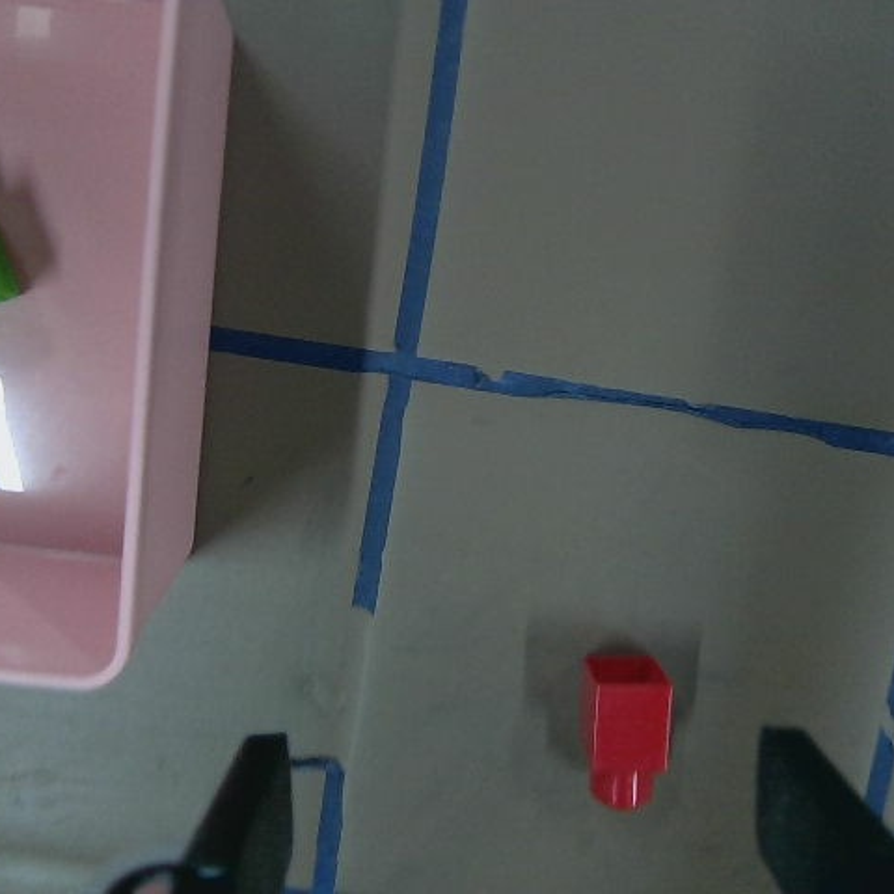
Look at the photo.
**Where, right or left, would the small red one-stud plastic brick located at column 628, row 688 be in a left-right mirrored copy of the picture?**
left

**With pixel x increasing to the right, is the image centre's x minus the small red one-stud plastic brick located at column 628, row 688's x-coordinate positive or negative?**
negative

